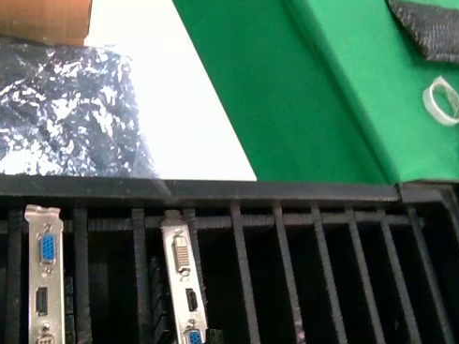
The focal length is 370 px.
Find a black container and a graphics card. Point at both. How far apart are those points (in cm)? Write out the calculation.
Black container: at (175, 189), depth ≈ 24.7 cm
Graphics card: at (181, 282), depth ≈ 23.2 cm
Gap in the image plane ≈ 5.9 cm
Depth gap = 24.7 − 23.2 = 1.5 cm
Straight-line distance = √(gap in the image plane² + depth gap²) = √(5.9² + 1.5²) = 6.1 cm
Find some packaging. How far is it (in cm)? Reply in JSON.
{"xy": [7, 108], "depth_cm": 30.6}
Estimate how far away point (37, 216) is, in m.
0.21
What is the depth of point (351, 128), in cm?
63.9
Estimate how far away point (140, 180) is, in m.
0.24
